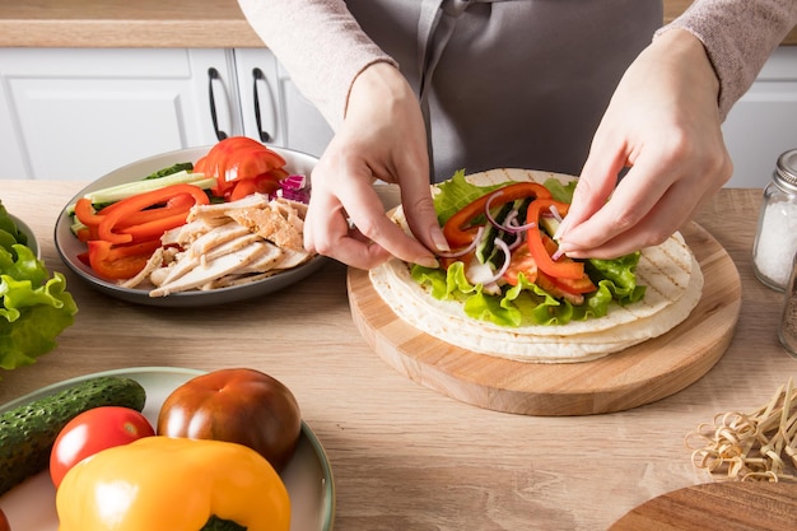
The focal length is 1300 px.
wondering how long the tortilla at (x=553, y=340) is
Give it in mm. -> around 222 mm
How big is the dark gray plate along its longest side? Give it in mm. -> around 215 mm
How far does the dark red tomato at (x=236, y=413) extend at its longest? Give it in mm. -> around 85 mm
